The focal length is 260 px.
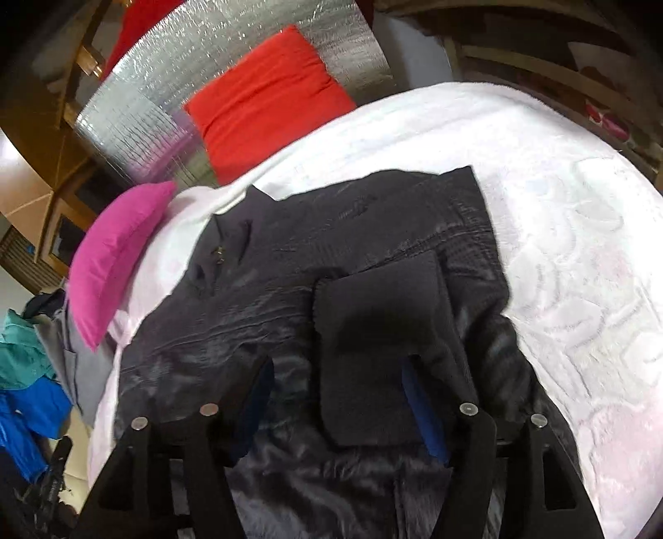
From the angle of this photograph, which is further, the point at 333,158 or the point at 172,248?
the point at 172,248

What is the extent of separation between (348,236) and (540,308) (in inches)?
6.04

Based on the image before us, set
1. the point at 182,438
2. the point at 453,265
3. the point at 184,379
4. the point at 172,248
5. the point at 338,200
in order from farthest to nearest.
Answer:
the point at 172,248 → the point at 338,200 → the point at 184,379 → the point at 453,265 → the point at 182,438

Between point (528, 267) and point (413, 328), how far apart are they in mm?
114

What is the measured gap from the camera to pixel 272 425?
0.432 feet

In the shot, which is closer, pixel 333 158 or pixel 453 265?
pixel 453 265

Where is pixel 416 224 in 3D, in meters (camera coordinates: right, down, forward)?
(0.053, -0.045, 0.157)

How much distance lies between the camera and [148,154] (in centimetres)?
61.8

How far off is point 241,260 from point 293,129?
16.01 inches

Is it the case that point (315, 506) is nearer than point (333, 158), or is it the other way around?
point (315, 506)

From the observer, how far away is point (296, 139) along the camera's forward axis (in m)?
0.504

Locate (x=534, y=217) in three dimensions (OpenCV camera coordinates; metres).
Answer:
(0.168, -0.063, 0.161)

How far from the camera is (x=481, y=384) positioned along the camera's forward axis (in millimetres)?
102

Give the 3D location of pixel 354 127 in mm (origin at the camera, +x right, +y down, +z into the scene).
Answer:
(34, -291, 383)

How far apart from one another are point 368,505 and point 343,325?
108 mm

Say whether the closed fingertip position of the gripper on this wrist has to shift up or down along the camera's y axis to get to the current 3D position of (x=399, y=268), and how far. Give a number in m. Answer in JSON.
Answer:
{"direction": "up", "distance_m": 0.050}

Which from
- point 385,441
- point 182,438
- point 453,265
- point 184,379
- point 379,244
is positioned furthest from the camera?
point 184,379

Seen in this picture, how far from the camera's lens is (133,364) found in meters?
0.265

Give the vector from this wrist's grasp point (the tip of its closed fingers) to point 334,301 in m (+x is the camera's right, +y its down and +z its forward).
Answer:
(-0.002, -0.031, 0.023)

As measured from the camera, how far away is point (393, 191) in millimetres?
200

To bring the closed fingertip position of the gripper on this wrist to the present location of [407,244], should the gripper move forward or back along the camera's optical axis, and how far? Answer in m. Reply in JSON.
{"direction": "forward", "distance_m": 0.023}

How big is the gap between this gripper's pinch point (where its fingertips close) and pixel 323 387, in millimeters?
17

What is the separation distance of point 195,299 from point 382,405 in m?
0.271

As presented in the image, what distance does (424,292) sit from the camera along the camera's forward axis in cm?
12.6

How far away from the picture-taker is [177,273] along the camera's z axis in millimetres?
427

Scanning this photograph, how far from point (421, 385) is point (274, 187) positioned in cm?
38.2

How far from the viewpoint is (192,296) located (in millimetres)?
297
